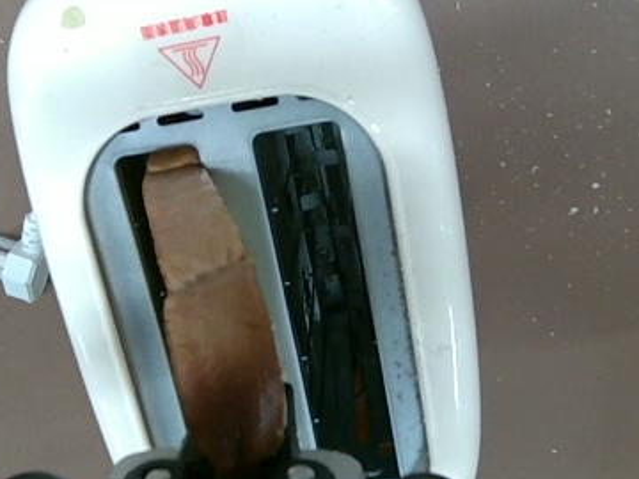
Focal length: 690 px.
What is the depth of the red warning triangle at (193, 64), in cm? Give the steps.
Physical size ≈ 1.3 cm
Edge pixels: (189, 41), (198, 88)
Size in pixels = √((198 − 189)² + (88 − 41)²) = 48 px
Depth = focal length × physical size / size in pixels = 690 × 1.3 / 48 = 18.7 cm
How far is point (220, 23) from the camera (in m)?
0.186
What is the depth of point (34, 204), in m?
0.205
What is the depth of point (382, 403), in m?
0.224
